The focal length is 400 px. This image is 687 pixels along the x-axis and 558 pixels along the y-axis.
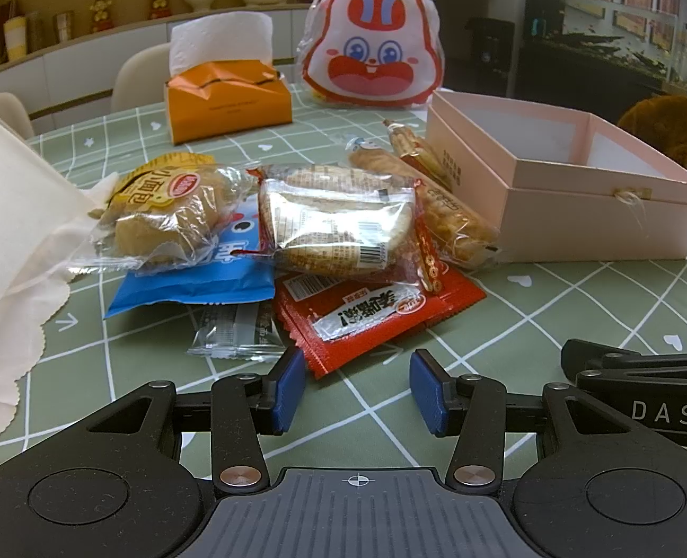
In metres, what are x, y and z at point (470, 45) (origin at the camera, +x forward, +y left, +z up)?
(2.136, -0.810, 1.496)

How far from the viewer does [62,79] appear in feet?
2.926

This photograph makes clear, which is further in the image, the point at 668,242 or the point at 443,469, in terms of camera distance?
the point at 668,242

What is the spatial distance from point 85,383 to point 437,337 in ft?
0.570

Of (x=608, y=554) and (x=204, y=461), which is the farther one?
(x=204, y=461)

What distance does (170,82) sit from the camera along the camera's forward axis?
0.401m

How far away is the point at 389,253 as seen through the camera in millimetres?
185

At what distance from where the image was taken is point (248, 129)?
1.504ft

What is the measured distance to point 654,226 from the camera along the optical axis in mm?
224

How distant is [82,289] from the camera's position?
0.211 m

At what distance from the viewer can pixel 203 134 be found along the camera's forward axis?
1.411 ft

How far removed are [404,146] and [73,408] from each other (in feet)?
0.975

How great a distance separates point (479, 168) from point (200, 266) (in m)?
0.184

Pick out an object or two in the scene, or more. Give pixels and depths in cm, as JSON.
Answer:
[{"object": "small bread", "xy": [165, 211], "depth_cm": 18.3}, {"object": "round rice cracker", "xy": [337, 220], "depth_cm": 19.2}, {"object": "blue packet", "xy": [196, 276], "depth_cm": 18.5}, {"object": "long biscuit pack", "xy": [441, 202], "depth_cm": 23.6}, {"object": "rabbit-face bag", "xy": [375, 47], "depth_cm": 49.0}, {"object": "open pink box", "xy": [567, 179], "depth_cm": 20.4}]

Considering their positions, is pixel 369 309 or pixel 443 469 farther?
pixel 369 309

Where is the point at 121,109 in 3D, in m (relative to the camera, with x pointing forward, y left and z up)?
(0.834, 0.572, 0.427)

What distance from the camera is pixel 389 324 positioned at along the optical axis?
7.20 inches

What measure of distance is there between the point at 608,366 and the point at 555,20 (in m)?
2.465
